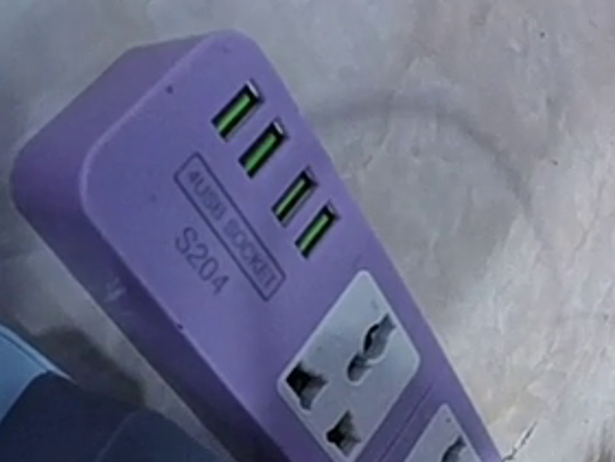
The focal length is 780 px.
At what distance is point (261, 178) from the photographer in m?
0.149

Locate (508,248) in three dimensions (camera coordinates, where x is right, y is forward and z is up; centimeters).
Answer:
(7.1, 26.8, -0.7)

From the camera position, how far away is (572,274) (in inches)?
12.01

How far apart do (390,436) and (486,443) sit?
4.5 cm

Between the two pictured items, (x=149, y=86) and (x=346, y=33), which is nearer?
(x=149, y=86)

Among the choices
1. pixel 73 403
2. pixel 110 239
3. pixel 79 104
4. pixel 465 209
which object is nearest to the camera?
pixel 73 403

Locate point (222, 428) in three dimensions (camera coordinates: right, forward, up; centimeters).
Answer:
(-1.8, 17.0, -4.4)

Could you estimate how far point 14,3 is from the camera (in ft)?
0.465

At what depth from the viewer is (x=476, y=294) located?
256 millimetres

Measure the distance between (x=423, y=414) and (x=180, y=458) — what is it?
100 mm

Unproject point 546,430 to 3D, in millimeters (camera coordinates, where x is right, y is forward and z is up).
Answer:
(99, 301, -81)

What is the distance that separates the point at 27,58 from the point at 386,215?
0.370ft

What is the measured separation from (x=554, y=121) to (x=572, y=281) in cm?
6.5

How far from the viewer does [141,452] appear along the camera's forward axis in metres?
0.098

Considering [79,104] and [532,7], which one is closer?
[79,104]

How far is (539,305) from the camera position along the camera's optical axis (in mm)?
287

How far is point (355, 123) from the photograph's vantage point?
0.210 metres

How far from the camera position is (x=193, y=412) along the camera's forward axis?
0.179 m

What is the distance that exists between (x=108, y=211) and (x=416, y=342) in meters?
0.089

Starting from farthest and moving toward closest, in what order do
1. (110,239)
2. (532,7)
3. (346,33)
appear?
(532,7) → (346,33) → (110,239)

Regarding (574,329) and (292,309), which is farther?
(574,329)

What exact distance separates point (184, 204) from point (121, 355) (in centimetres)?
4.7

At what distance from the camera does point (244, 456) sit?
0.564 ft
